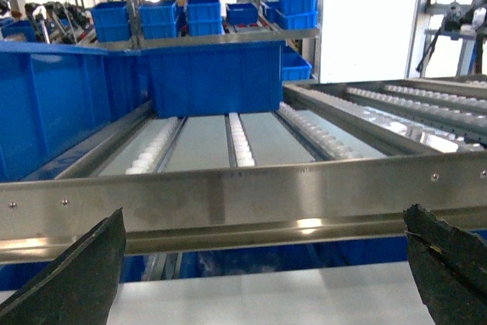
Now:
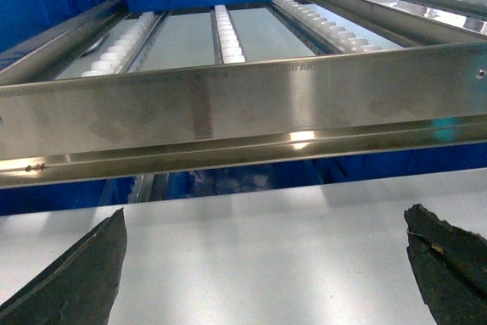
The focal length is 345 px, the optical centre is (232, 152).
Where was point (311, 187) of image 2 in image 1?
[311, 270]
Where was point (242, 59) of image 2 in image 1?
[252, 162]
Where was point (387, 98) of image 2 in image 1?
[365, 194]
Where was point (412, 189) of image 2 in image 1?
[402, 274]
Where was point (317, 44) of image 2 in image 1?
[313, 149]
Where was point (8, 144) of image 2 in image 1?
[69, 224]
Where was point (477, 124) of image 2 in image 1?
[442, 217]
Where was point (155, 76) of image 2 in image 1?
[188, 175]
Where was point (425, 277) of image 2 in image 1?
on the gripper
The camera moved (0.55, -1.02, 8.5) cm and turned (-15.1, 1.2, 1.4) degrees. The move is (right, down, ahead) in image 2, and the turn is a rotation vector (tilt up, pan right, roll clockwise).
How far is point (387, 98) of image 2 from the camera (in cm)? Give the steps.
In image 1: (365, 194)
Lens distortion: small
Without the rotation = (365, 194) rotated by (15.1, -1.2, -1.4) degrees = (357, 99)
Parallax in x = 357 - 387 = -30 px
Pixels from centre = 357 - 232 = 125 px
Depth = (focal length * move right - pixels from centre * move ahead) / parallax = (345 * 0.55 - 125 * 8.5) / (-30) = (189.75 - 1062.5) / (-30) = -872.75 / (-30) = 29.1 cm
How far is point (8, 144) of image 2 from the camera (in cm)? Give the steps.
In image 1: (69, 224)
Lens distortion: small
Without the rotation = (69, 224) rotated by (15.1, -1.2, -1.4) degrees = (64, 136)
Parallax in x = 64 - 8 = 56 px
Pixels from centre = 64 - 232 = -168 px
Depth = (focal length * move right - pixels from centre * move ahead) / parallax = (345 * 0.55 - (-168) * 8.5) / 56 = (189.75 - (-1428)) / 56 = 1617.75 / 56 = 28.9 cm
